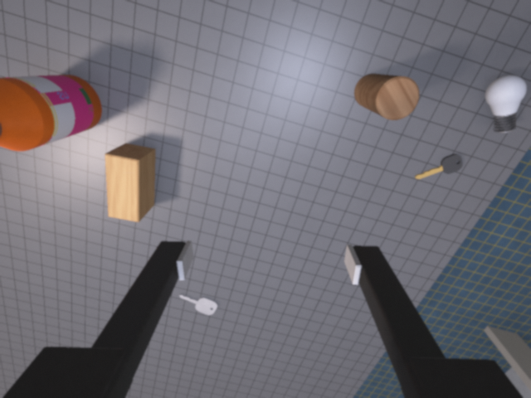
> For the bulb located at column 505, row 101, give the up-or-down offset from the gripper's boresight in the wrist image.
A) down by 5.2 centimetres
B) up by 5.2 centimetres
B) up by 5.2 centimetres
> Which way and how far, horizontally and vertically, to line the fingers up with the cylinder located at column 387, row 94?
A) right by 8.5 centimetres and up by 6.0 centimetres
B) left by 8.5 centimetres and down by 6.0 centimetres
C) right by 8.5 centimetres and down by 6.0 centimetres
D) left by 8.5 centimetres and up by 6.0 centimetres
A) right by 8.5 centimetres and up by 6.0 centimetres
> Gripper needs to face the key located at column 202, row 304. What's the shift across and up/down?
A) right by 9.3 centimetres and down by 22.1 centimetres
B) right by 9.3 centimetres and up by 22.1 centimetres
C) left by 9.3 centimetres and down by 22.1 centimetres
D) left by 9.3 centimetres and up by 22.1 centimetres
C) left by 9.3 centimetres and down by 22.1 centimetres
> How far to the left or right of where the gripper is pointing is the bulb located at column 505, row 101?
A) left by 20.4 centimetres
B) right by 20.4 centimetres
B) right by 20.4 centimetres
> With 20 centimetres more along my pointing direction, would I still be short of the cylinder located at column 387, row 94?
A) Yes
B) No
B) No
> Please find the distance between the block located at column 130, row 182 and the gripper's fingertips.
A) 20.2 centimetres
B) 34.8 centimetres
A) 20.2 centimetres
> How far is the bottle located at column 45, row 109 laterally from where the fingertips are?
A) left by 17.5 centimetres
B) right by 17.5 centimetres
A) left by 17.5 centimetres
